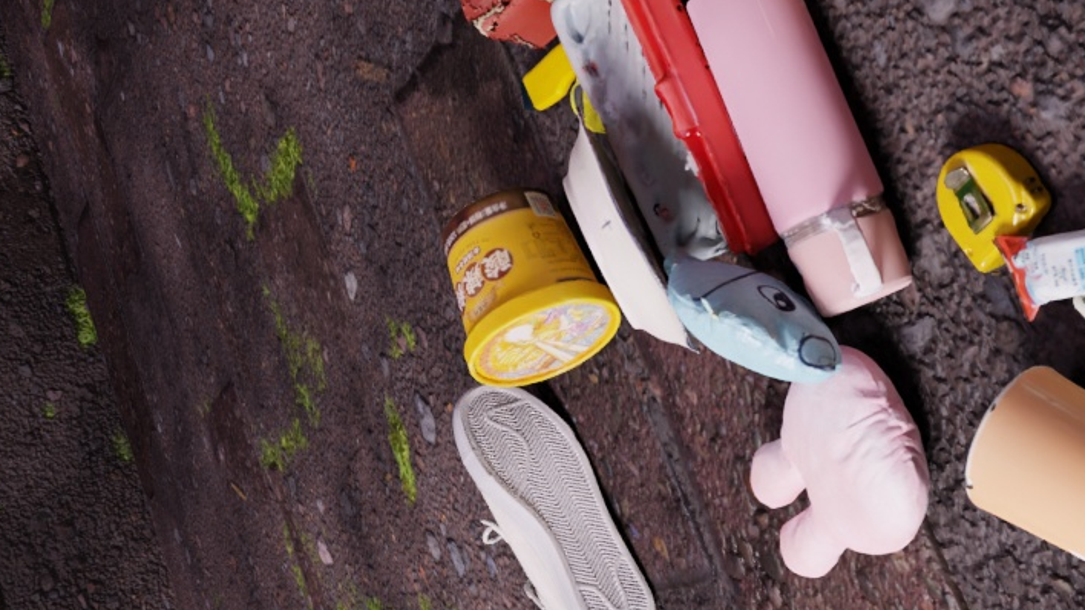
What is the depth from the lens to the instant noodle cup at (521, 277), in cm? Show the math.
Edge pixels: (476, 201), (562, 374)
Physical size across the line of sight ≈ 14.6 cm
Apparent size = √((562 − 476)² + (374 − 201)²) = 193 px
Focal length ≈ 1410 px
Depth = focal length × physical size ÷ apparent size = 1410 × 14.6 ÷ 193 = 106.7 cm
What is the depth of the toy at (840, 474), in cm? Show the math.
Edge pixels: (800, 383), (877, 555)
Physical size across the line of sight ≈ 11.3 cm
Apparent size = √((877 − 800)² + (555 − 383)²) = 188 px
Depth = focal length × physical size ÷ apparent size = 1410 × 11.3 ÷ 188 = 84.8 cm
